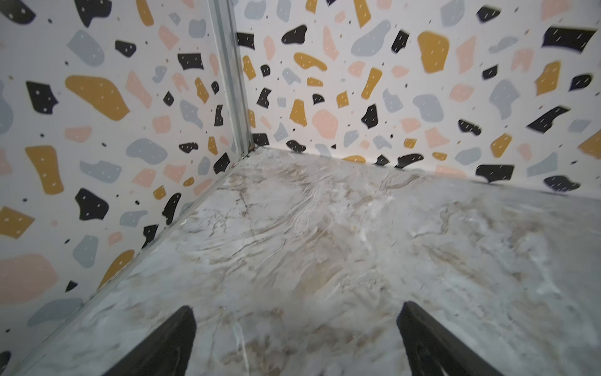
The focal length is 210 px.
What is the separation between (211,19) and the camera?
38.5 centimetres

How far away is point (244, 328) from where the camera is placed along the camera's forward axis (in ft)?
0.680

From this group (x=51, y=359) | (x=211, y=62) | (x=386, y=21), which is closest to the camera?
(x=51, y=359)

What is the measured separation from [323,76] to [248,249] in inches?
13.08

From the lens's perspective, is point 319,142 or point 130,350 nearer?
point 130,350

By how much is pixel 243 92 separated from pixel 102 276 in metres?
0.400

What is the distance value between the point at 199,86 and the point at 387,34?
337 millimetres

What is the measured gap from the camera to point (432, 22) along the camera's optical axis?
0.320m

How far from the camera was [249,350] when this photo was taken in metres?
0.192

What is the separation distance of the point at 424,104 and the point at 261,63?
323mm

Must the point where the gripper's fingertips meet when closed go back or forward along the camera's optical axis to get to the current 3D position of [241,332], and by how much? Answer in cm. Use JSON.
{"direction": "forward", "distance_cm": 11.0}

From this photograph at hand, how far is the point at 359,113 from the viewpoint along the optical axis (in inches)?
16.80

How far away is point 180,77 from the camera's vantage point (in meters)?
0.355

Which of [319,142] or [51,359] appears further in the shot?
[319,142]

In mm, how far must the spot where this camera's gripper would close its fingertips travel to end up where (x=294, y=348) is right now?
127

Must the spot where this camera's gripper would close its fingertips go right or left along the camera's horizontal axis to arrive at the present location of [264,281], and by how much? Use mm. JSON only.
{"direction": "left", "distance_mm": 36}

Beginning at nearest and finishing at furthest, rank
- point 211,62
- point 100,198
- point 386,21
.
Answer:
1. point 100,198
2. point 386,21
3. point 211,62

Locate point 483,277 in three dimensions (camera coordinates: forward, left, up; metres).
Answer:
(0.242, -0.214, -0.087)

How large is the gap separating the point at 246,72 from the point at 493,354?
1.783 ft

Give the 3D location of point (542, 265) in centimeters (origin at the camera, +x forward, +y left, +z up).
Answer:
(25.2, -29.3, -7.7)

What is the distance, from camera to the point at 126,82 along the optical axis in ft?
0.926

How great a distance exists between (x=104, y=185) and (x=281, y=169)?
27.2 cm

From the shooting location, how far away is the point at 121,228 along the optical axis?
1.015 ft

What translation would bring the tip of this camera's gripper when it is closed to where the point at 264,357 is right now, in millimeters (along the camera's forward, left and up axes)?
(94, 28, -84)

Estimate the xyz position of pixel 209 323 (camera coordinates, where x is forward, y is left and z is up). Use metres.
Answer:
(0.211, 0.088, -0.119)

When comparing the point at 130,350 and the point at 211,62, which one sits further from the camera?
the point at 211,62

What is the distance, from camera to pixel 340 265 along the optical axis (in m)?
0.258
